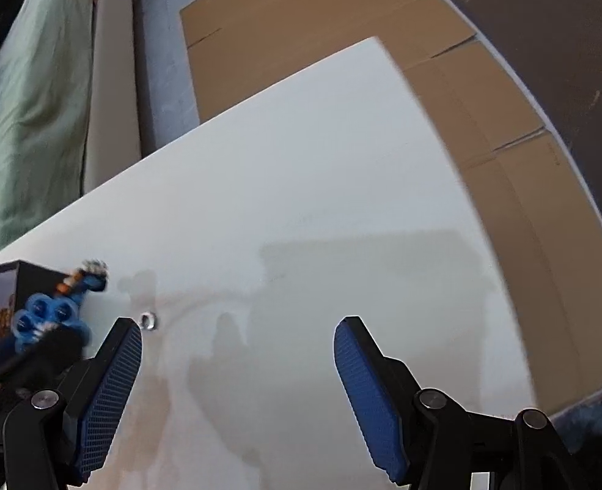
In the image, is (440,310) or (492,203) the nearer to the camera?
(440,310)

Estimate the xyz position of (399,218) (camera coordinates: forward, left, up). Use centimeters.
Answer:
(18.5, -5.0, 1.3)

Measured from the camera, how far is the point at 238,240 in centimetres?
21.7

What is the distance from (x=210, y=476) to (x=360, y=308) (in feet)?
0.420

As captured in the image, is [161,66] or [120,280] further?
[161,66]

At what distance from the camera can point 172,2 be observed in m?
1.107

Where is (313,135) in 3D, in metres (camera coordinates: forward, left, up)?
(0.216, -0.008, 0.064)

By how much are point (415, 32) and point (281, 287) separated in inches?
30.17

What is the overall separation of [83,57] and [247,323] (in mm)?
787

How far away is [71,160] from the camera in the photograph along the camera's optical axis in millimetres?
539

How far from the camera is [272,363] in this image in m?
0.191

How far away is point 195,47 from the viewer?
3.176 ft

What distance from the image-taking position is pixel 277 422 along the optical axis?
7.12 inches

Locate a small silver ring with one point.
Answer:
(148, 320)

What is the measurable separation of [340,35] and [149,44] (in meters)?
0.691

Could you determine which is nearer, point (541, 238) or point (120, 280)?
point (120, 280)

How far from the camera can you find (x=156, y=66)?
1011 millimetres

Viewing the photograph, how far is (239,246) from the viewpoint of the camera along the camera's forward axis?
21.7 cm
